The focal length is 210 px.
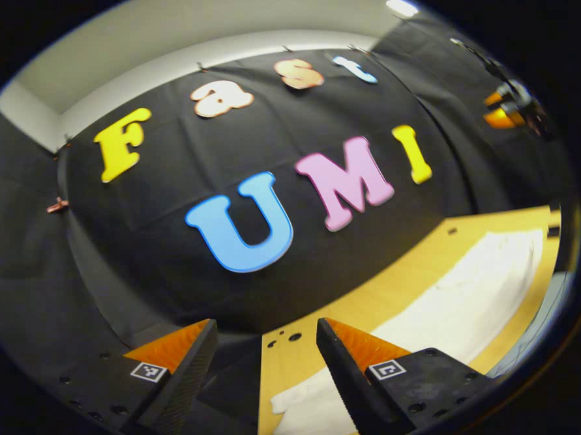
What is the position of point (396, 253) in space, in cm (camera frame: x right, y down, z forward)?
(49.3, 18.0, 85.9)

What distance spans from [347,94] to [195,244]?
39.32 inches

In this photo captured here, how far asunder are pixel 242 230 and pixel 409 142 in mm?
930

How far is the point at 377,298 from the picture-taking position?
2.245 feet

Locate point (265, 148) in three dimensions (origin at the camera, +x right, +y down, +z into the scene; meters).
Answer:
(-0.085, -0.281, 0.702)

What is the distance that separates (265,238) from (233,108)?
0.58 metres

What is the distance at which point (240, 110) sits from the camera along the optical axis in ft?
2.26

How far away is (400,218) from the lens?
2.766ft

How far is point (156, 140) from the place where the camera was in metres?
0.62

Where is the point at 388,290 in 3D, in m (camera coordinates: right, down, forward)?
(0.388, 0.311, 0.697)

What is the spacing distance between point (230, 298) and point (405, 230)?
0.81 metres

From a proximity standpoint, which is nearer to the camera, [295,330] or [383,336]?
[383,336]

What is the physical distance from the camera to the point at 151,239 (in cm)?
61.5

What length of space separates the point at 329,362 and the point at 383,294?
2.368 ft

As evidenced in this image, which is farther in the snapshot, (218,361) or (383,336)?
(218,361)

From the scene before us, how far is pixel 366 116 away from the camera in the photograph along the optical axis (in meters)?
0.82

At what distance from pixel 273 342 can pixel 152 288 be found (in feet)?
1.74

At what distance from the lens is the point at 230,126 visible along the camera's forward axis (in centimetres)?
67.8

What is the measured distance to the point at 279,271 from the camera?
2.368 feet

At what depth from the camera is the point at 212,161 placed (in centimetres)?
65.7
